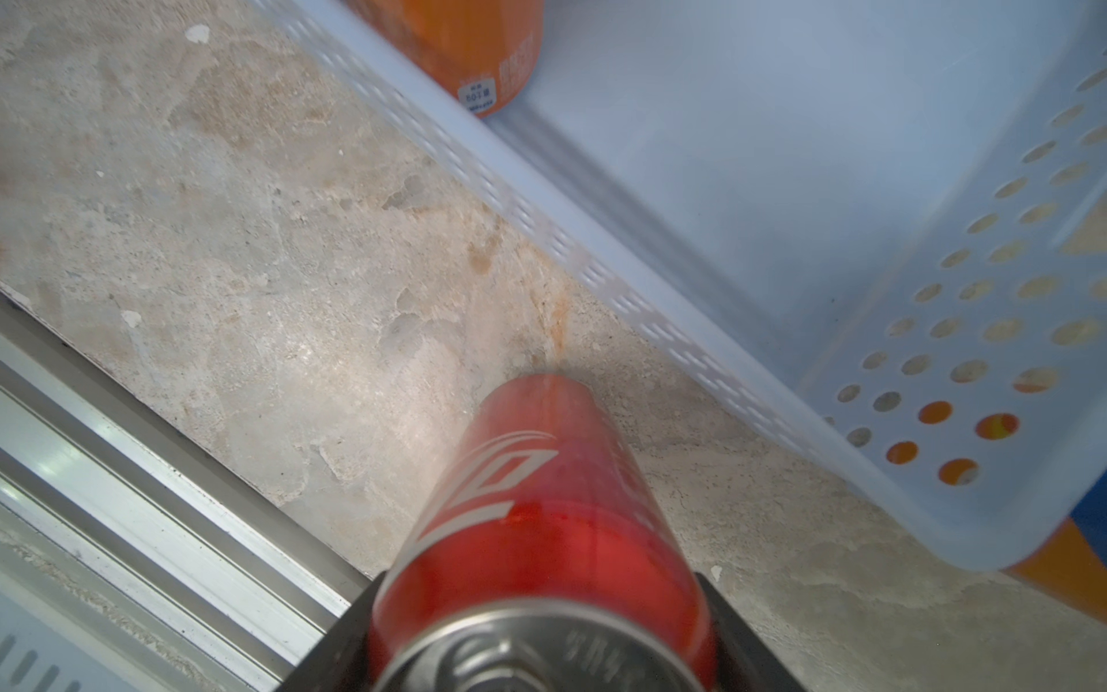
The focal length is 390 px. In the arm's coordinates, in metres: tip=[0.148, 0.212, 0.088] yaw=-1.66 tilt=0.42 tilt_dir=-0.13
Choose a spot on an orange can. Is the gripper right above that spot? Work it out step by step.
Orange can: at (474, 41)
Going straight down, the gripper lands at: (536, 479)
Gap right in the picture ≈ -0.020 m
Gap up in the picture ≈ 0.142 m
Picture right, in the arm's axes = (cos(yaw), sin(yaw)) = (cos(-1.66), sin(-1.66)) = (-0.089, -0.996)
Picture up, in the arm's axes = (-sin(yaw), cos(yaw)) = (0.996, -0.089)
Move = gap right · picture right + gap up · picture up = -0.020 · (-0.089, -0.996) + 0.142 · (0.996, -0.089) = (0.143, 0.007) m
Target = tip + move = (0.148, 0.212) + (0.143, 0.007) = (0.291, 0.219) m
Distance to move = √(0.143² + 0.007²) = 0.143 m
Lined up (within 0.02 m)? 0.143 ≥ 0.02, so no
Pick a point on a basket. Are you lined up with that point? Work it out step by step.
Basket: at (813, 181)
Going straight down, the gripper lands at: (536, 479)
Gap right in the picture ≈ 0.116 m
Gap up in the picture ≈ 0.122 m
Picture right, in the arm's axes = (cos(yaw), sin(yaw)) = (cos(-1.66), sin(-1.66)) = (-0.089, -0.996)
Picture up, in the arm's axes = (-sin(yaw), cos(yaw)) = (0.996, -0.089)
Move = gap right · picture right + gap up · picture up = 0.116 · (-0.089, -0.996) + 0.122 · (0.996, -0.089) = (0.111, -0.126) m
Target = tip + move = (0.148, 0.212) + (0.111, -0.126) = (0.259, 0.086) m
Distance to move = √(0.111² + (-0.126)²) = 0.168 m
Lined up (within 0.02 m)? 0.168 ≥ 0.02, so no
